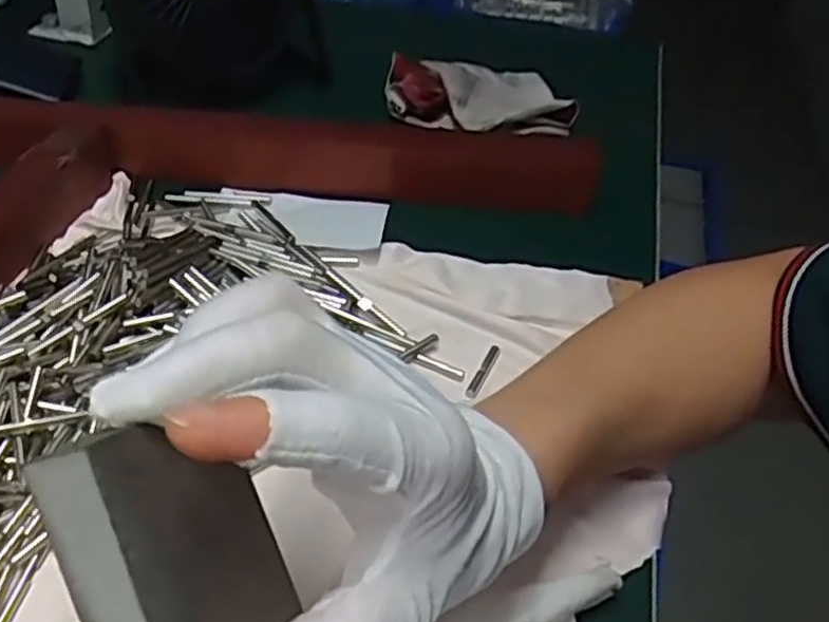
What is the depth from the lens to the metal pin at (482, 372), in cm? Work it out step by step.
Opposite edges: (498, 345), (467, 398)
Real span parallel to the image plane ≈ 2.9 cm
Span in pixels = √((498 − 467)² + (398 − 345)²) = 61 px
Focal length ≈ 770 px
Distance from the camera = focal length × real span / span in pixels = 770 × 2.9 / 61 = 36.6 cm
